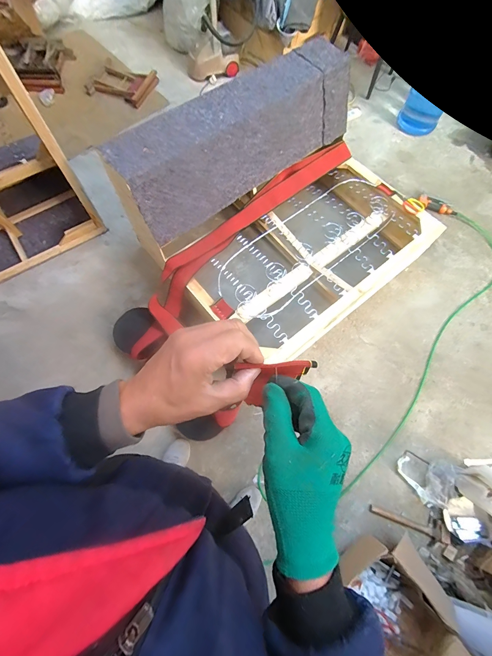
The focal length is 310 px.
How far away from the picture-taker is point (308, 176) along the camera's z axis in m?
1.541

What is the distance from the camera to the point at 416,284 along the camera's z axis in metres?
1.664

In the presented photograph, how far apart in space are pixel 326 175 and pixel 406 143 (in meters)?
0.879

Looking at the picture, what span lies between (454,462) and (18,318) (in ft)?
7.156

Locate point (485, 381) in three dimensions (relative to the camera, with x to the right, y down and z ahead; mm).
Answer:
(1210, 272, 1546)

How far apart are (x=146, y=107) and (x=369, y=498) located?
8.142 feet

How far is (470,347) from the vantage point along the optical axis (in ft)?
5.078

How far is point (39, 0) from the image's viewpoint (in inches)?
67.10

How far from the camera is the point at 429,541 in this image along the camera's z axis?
4.062ft

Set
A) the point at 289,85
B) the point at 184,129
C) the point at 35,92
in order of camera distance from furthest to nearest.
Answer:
the point at 35,92 → the point at 289,85 → the point at 184,129

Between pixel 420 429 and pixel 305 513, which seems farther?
pixel 420 429

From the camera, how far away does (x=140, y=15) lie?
2.021 m

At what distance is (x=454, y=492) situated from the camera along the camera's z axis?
125.6 centimetres

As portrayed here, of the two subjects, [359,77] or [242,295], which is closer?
[242,295]

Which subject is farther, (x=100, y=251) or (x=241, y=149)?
(x=100, y=251)

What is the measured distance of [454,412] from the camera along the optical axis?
56.47 inches

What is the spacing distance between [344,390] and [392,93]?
6.759 feet

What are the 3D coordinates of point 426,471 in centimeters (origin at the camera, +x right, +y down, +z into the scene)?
(78.4, 62.4, 133.0)

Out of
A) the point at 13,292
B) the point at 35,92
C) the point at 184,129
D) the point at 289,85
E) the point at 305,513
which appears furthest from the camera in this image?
the point at 35,92

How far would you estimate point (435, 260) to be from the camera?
1.714 meters

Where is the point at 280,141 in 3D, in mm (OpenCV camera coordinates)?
(152, -819, 1345)

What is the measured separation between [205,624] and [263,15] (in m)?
2.437

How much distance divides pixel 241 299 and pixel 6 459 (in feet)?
3.803
